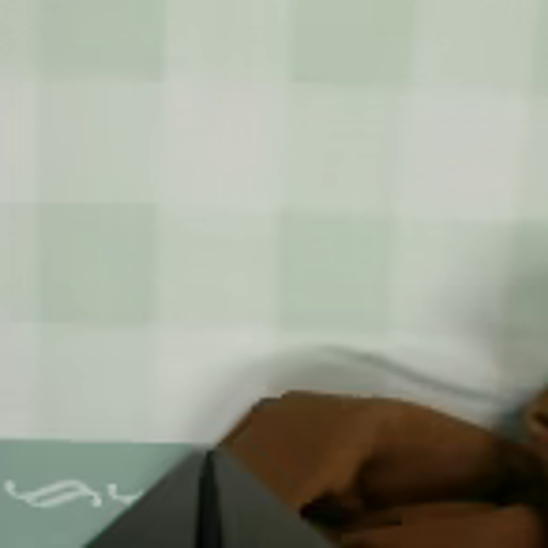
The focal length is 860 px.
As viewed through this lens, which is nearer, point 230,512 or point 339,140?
point 230,512

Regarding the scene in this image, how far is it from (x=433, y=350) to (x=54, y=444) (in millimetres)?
140

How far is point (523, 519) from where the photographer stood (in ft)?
0.916

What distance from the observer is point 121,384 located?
0.980 ft

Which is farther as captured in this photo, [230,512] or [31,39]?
[31,39]

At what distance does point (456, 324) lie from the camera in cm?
31.3

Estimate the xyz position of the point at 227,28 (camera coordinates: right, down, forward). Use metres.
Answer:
(-0.016, -0.081, 0.285)

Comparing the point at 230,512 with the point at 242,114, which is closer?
the point at 230,512

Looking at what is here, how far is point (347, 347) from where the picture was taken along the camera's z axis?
30.8 centimetres

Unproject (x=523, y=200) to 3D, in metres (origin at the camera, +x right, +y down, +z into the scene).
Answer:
(0.086, -0.025, 0.310)

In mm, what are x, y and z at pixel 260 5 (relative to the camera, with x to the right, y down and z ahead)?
(-5, -88, 286)

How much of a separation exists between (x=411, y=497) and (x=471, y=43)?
152mm

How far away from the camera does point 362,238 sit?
0.304 meters

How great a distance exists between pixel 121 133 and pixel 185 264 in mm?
49

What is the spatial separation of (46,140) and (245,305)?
0.088m

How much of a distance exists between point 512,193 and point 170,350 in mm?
131

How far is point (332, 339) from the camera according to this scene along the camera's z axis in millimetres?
307

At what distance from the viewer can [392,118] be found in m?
0.298

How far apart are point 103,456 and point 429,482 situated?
113mm

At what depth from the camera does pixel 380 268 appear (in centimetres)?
30.6

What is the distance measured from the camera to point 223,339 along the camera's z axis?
0.990 feet
